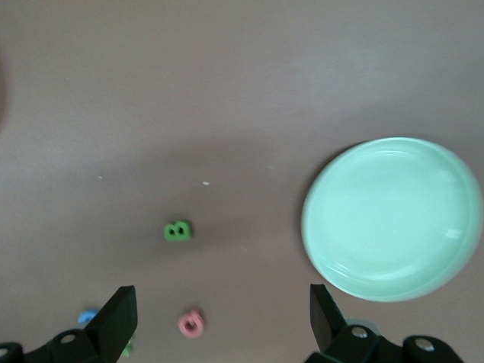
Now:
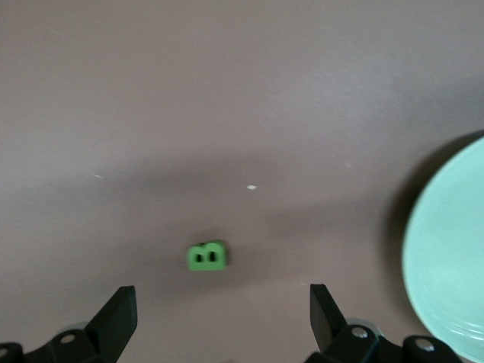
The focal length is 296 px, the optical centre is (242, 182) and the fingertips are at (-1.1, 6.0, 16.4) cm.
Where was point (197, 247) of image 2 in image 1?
[170, 224]
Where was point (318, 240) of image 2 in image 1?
[253, 219]
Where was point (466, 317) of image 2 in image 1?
[337, 259]
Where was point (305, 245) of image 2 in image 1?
[245, 223]
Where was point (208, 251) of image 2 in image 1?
[178, 227]
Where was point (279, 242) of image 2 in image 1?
[227, 220]
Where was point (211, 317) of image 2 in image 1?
[182, 273]
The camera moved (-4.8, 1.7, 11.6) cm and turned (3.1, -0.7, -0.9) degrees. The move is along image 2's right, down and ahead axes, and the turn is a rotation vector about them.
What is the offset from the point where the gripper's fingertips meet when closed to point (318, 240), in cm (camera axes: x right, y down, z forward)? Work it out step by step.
Same point in image 1: (253, 219)
Lens distortion: small
Corrected for the turn = (253, 219) rotated by (-3.1, 0.7, 0.9) degrees = (256, 236)
Disparity in x = 256 − 318 = -62 px
Pixels from centre = 256 − 242 = 14 px
Depth = (focal length × move right − pixels from centre × move ahead) ÷ disparity = (296 × (-4.8) − 14 × 11.6) ÷ (-62) = (-1420.8 − 162.4) ÷ (-62) = -1583.2 ÷ (-62) = 25.5 cm
Right of the camera = (x − centre x) × depth ÷ focal length = (318 − 242) × 25.5 ÷ 296 = 6.5 cm
Down from the camera = (y − centre y) × depth ÷ focal length = (240 − 182) × 25.5 ÷ 296 = 5.0 cm
Offset = (right, down, depth) − fingertips = (6.5, 5.0, 25.5) − (-1.1, 6.0, 16.4) = (7.6, -1.0, 9.1) cm
Between the fingers? no
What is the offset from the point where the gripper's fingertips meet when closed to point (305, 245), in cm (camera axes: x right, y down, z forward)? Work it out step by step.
Same point in image 1: (245, 223)
Lens distortion: small
Corrected for the turn = (245, 223) rotated by (-3.1, 0.7, 0.9) degrees = (248, 240)
Disparity in x = 248 − 305 = -57 px
Pixels from centre = 248 − 242 = 6 px
Depth = (focal length × move right − pixels from centre × move ahead) ÷ disparity = (296 × (-4.8) − 6 × 11.6) ÷ (-57) = (-1420.8 − 69.6) ÷ (-57) = -1490.4 ÷ (-57) = 26.1 cm
Right of the camera = (x − centre x) × depth ÷ focal length = (305 − 242) × 26.1 ÷ 296 = 5.6 cm
Down from the camera = (y − centre y) × depth ÷ focal length = (245 − 182) × 26.1 ÷ 296 = 5.6 cm
Offset = (right, down, depth) − fingertips = (5.6, 5.6, 26.1) − (-1.1, 6.0, 16.4) = (6.7, -0.4, 9.7) cm
Between the fingers? no
